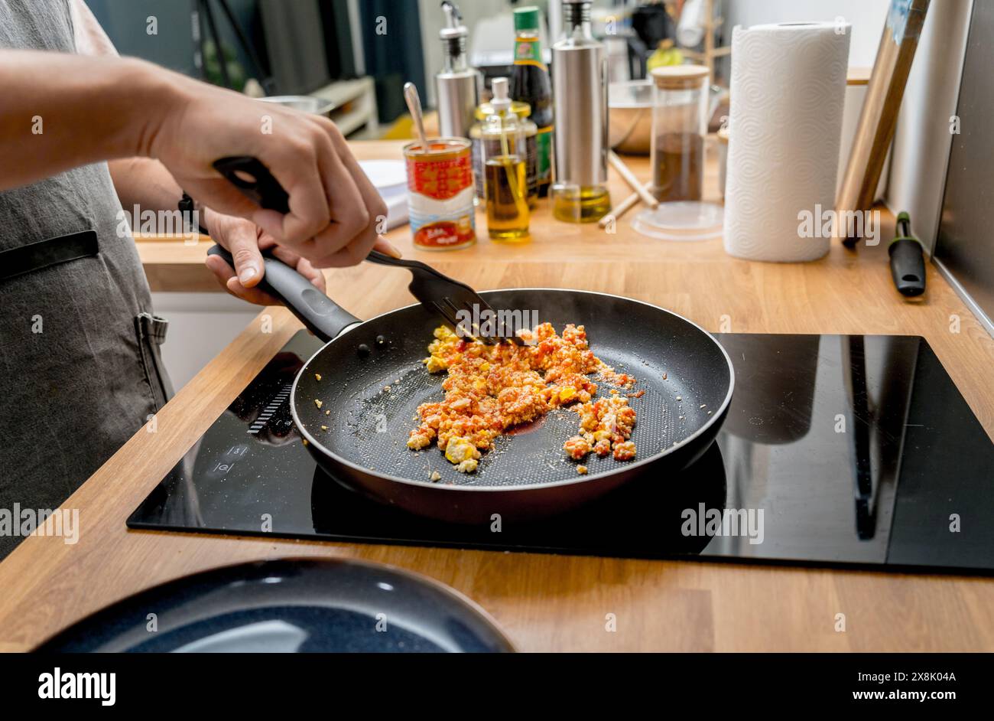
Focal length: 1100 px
Measure the soy sauce bottle located at <534, 90> for me, longest side.
Answer: 20.4 centimetres
Tell me how wide the paper towel roll is.
Answer: 9.7 centimetres
Which is the more faraway one, the scrambled egg with tomato or the dark plate?
Answer: The scrambled egg with tomato
The paper towel roll length?
Answer: 21.0 centimetres
From the camera, how far is the soy sauce bottle located at <534, 90>?
Answer: 119.7 centimetres
Before the grasp: does the scrambled egg with tomato fit within a 30 centimetres grip aperture?
Answer: Yes
Any idea how wide the oil bottle with yellow oil located at <505, 169> is?
Answer: 4.2 centimetres
